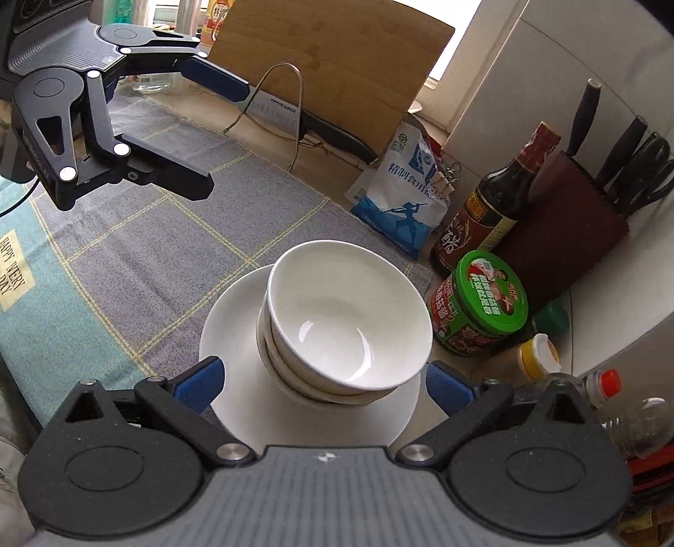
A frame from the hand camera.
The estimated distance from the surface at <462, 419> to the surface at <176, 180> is 5.7 inches.
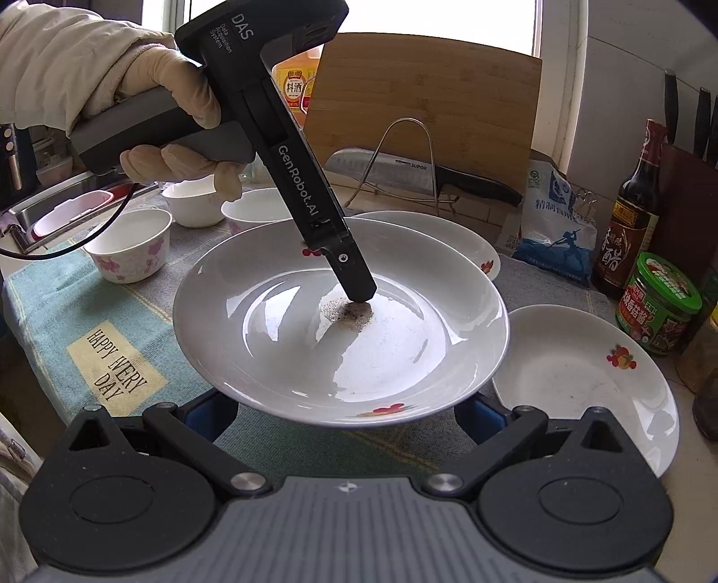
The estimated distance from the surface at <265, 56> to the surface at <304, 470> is 8.6 inches.
